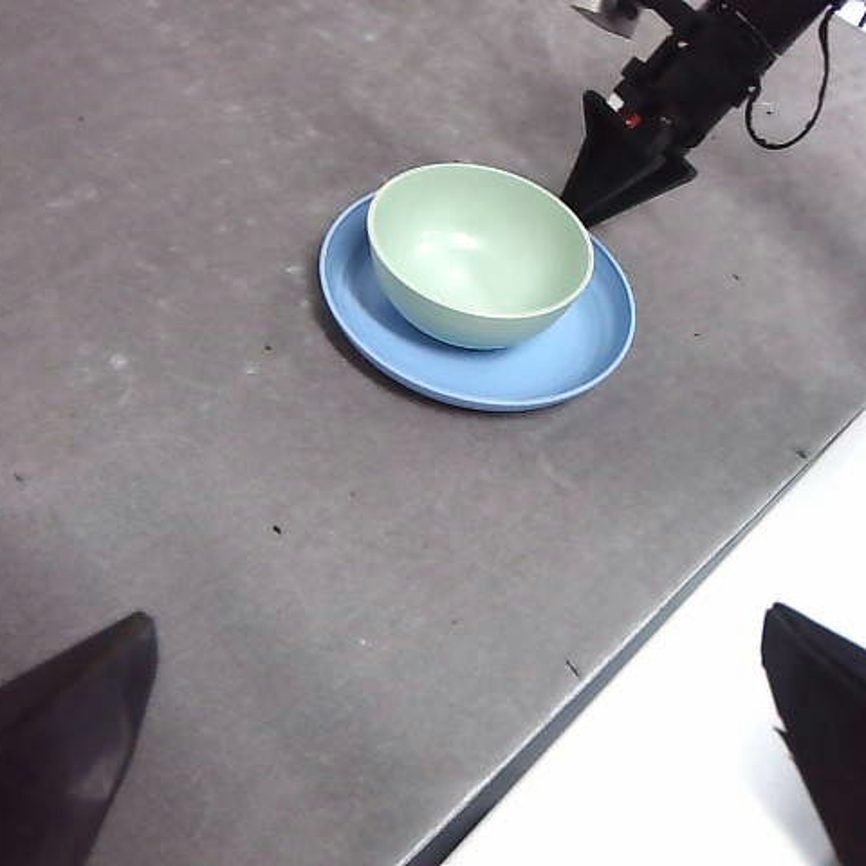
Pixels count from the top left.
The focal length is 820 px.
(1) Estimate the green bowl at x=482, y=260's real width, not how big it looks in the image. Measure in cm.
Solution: Approximately 13.4 cm.
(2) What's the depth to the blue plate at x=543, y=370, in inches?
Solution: I'd estimate 19.5 in.
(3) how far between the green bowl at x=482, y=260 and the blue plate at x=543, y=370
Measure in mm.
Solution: Roughly 97 mm in a straight line.
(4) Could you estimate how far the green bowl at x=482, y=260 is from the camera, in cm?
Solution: I'd say 54.3 cm.
